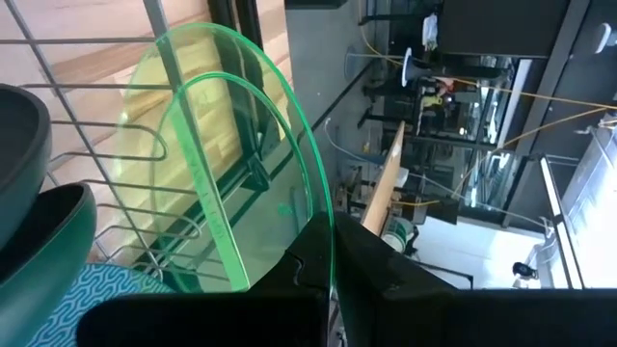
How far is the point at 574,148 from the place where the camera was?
3.681 metres

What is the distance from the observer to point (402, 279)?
2.44 inches

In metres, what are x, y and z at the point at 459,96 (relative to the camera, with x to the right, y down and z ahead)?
(1.777, -0.878, 3.645)

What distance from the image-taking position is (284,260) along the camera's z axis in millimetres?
69

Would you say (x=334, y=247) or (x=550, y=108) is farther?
(x=550, y=108)

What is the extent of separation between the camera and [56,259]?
4.25 inches

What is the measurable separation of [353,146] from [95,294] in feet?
12.575

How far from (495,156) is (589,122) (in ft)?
3.261

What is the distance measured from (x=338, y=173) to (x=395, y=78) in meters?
1.481

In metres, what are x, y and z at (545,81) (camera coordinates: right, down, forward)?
(2.665, -1.014, 3.475)

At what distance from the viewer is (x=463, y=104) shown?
3.682m

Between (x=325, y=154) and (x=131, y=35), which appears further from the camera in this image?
(x=325, y=154)

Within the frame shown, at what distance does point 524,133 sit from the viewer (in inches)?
148.06

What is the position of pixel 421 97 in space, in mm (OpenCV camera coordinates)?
(1308, -848, 3576)

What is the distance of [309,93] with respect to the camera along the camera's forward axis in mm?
2586

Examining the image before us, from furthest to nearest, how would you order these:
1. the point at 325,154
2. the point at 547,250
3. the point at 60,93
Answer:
the point at 547,250
the point at 325,154
the point at 60,93

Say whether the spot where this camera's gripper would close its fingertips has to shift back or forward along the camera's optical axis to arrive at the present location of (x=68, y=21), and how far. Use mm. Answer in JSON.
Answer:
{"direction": "forward", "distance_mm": 130}

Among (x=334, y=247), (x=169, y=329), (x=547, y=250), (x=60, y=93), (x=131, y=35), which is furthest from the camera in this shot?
(x=547, y=250)

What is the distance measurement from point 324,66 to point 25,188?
2839 millimetres

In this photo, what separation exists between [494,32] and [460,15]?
0.404 metres

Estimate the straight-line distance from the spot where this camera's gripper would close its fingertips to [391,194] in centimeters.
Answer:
341.1

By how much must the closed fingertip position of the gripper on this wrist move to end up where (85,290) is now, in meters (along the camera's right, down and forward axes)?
(-0.165, 0.064, 0.107)

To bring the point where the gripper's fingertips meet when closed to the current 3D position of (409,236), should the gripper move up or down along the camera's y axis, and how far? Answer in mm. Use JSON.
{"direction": "down", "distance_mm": 638}

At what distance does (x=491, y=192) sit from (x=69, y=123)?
4808mm

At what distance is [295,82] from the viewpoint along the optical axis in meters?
2.318

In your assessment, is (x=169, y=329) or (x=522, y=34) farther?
(x=522, y=34)

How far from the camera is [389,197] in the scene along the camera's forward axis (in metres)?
3.344
